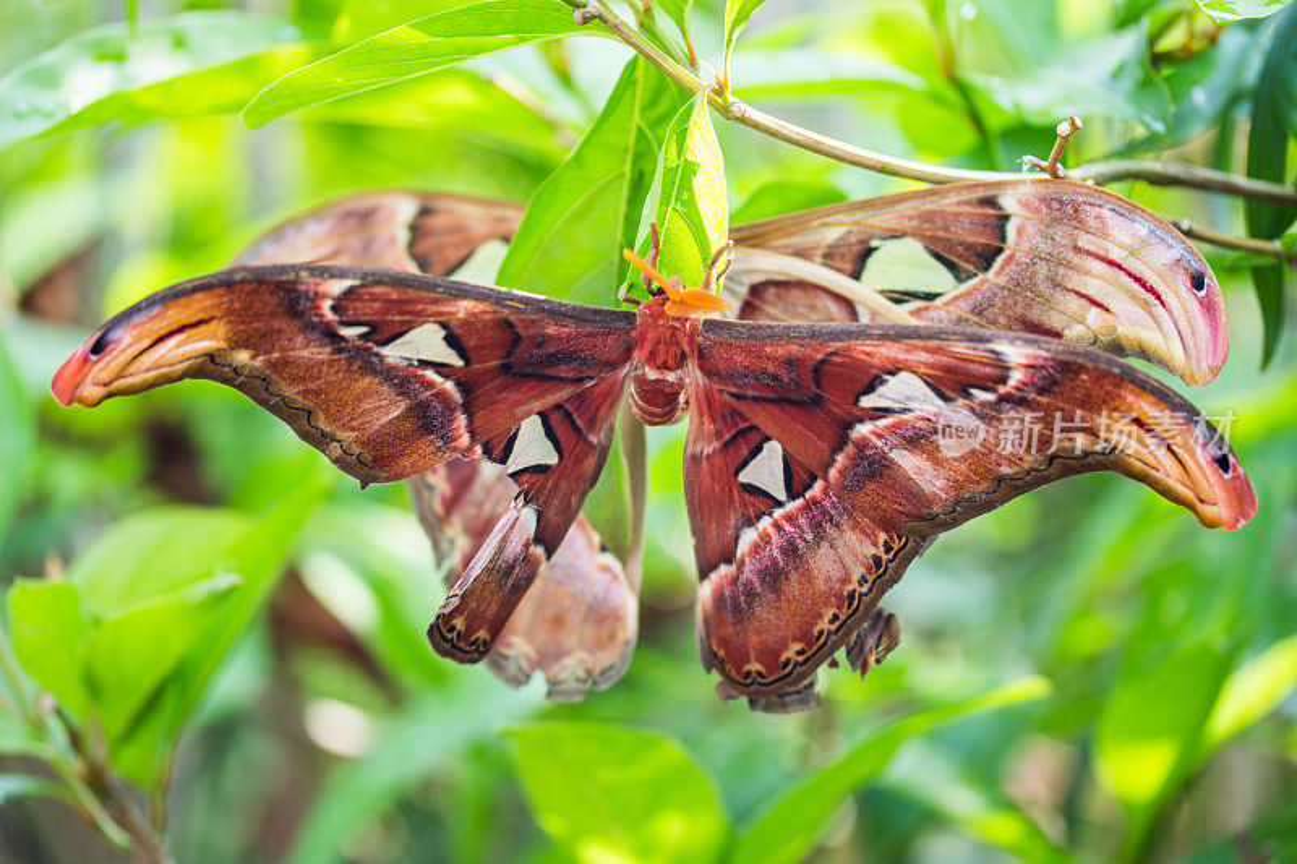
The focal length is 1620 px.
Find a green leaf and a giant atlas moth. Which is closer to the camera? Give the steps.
Green leaf: pixel (851, 775), depth ≈ 39.1 cm
Giant atlas moth: pixel (751, 399), depth ≈ 28.9 cm
Comparison: 28.9 < 39.1
Answer: giant atlas moth
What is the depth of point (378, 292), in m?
0.27
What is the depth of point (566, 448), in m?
0.30
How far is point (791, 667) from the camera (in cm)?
30.1
